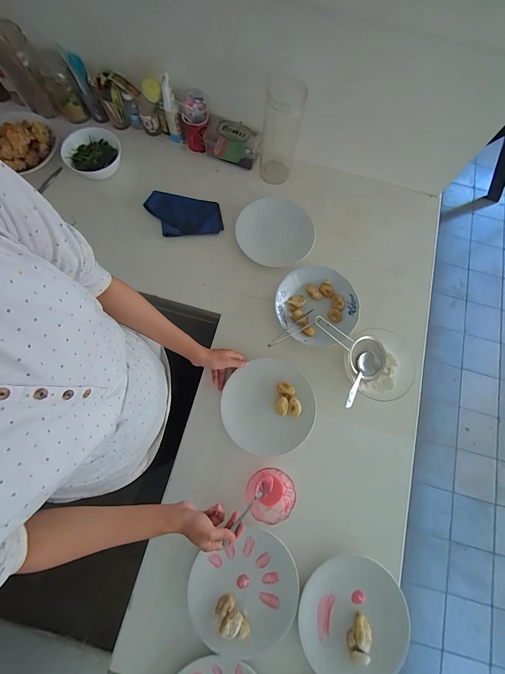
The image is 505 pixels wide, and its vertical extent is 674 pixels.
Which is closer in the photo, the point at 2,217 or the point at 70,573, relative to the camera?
the point at 2,217

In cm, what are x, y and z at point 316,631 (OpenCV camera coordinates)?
(12.0, 54.8, 50.1)

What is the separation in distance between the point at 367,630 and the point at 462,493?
1.116 meters

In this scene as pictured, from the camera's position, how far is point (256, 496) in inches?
20.34

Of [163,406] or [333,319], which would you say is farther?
[333,319]

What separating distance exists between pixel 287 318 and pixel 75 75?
2.619ft

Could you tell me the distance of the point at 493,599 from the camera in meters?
1.157

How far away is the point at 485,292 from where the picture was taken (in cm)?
153.9

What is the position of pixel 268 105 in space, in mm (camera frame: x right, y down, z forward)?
(35, -503, 584)

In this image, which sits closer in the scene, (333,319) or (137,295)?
(137,295)

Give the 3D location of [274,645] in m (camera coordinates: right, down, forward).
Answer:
(0.040, 0.556, 0.485)

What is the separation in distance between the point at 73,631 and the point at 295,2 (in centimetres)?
194.6

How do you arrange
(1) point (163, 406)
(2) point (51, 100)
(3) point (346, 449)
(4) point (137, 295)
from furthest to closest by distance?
(2) point (51, 100), (3) point (346, 449), (1) point (163, 406), (4) point (137, 295)

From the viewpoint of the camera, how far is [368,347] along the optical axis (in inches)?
24.64

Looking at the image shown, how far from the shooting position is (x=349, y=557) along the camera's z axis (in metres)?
0.519

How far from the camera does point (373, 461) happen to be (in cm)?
58.9

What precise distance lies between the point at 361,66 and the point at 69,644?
6.465 ft

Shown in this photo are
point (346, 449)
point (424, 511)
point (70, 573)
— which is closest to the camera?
point (346, 449)

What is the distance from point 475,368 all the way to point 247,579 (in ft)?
5.034

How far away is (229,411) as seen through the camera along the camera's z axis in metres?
0.593

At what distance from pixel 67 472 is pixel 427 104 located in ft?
3.017

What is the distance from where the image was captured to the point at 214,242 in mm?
689

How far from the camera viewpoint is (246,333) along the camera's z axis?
0.640 m
